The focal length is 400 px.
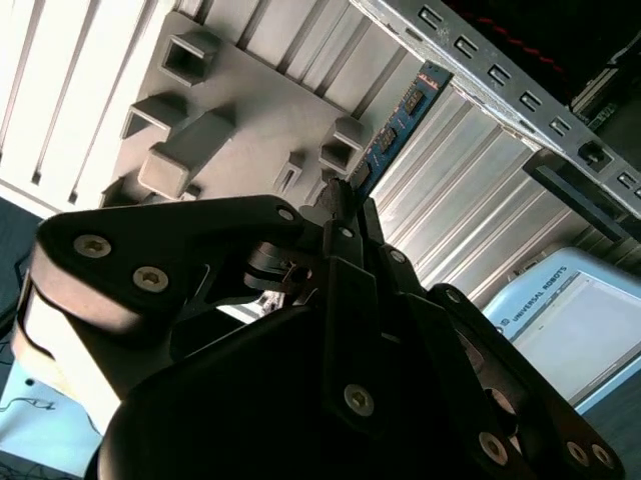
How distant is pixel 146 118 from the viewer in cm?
33.4

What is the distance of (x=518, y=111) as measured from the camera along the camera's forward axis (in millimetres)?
201

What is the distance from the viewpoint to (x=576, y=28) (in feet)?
1.035

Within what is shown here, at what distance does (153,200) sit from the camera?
16.32 inches

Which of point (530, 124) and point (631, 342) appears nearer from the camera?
point (530, 124)

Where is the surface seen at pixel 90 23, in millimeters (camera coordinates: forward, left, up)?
(340, 198, 185)

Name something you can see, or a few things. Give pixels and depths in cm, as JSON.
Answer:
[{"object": "stick", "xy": [402, 125], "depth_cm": 14.8}, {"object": "plate", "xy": [250, 110], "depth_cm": 36.7}]

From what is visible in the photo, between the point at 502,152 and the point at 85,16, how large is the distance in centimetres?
39.6

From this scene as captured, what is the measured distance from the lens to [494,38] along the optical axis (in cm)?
19.0

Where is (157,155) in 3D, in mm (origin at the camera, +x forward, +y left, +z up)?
(245, 100, 51)

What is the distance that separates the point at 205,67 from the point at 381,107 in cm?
15.9

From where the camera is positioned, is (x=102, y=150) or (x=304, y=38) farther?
(x=102, y=150)

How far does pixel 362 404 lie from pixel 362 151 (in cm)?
29.7

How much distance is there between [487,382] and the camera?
10.5 cm

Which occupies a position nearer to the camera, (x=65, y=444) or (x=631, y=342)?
(x=631, y=342)

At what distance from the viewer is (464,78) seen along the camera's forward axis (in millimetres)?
233

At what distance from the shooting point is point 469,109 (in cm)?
36.4

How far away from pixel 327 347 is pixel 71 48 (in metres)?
0.402
